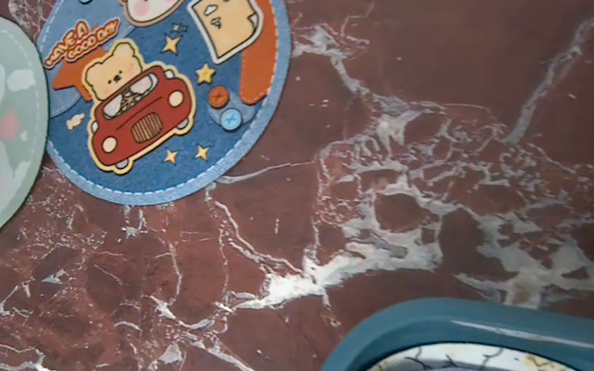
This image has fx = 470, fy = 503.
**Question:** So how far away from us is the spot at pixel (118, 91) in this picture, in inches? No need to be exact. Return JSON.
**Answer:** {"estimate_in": 12}

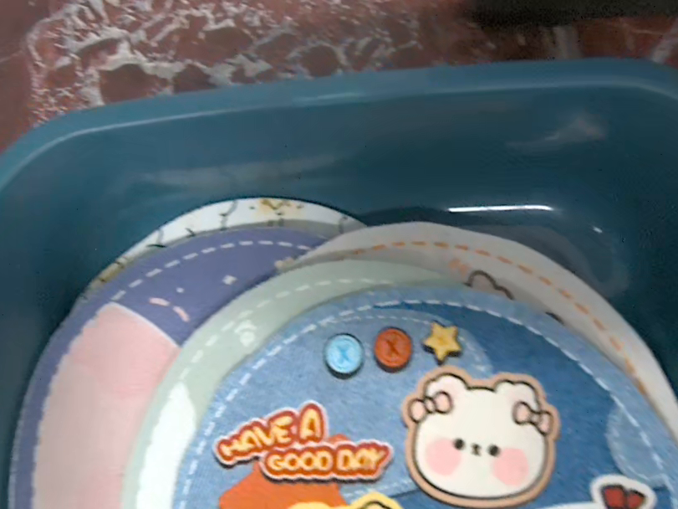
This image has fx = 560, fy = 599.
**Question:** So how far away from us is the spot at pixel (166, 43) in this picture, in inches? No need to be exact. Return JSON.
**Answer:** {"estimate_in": 10}

